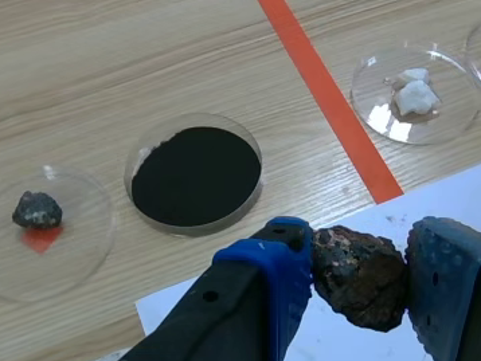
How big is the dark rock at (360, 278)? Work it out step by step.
True span ≈ 2.6 cm
Endpoints: (314, 269), (406, 287)
Apparent span = √((406 − 314)² + (287 − 269)²) = 94 px
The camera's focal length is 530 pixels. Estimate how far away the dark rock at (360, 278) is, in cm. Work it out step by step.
Depth = focal length × true span / apparent span = 530 × 2.6 / 94 = 14.7 cm
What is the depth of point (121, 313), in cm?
30.7
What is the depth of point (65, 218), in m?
0.34
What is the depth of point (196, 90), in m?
0.39
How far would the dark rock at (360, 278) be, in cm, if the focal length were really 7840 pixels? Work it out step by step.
Depth = focal length × true span / apparent span = 7840 × 2.6 / 94 = 216.9 cm
